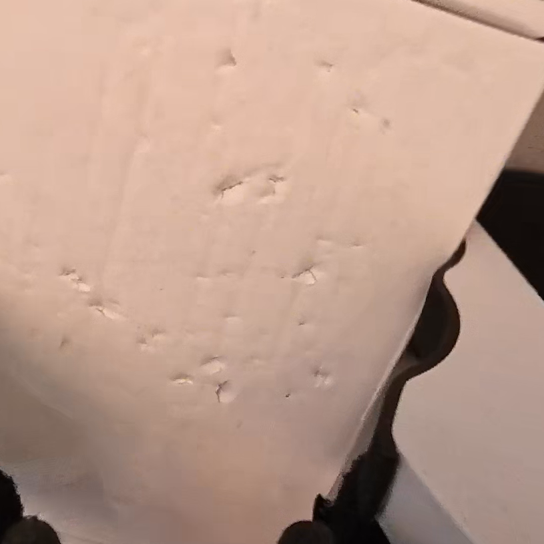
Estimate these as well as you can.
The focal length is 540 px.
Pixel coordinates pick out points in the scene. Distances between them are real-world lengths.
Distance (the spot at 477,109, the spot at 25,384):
110mm
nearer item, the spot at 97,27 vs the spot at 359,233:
The spot at 97,27
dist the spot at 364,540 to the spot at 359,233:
58mm
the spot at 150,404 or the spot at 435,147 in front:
The spot at 435,147
